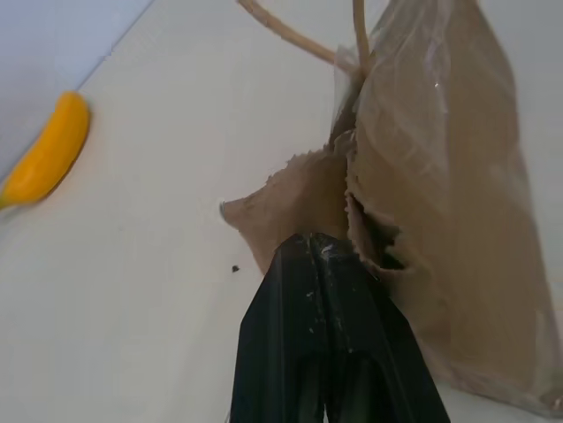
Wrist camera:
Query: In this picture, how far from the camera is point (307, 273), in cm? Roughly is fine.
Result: approx. 7 centimetres
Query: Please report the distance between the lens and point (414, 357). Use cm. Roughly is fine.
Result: approx. 6 centimetres
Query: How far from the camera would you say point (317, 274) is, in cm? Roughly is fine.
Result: approx. 7 centimetres
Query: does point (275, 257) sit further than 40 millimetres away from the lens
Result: yes
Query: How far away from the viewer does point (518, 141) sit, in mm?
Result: approx. 201 millimetres
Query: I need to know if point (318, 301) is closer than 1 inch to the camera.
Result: no
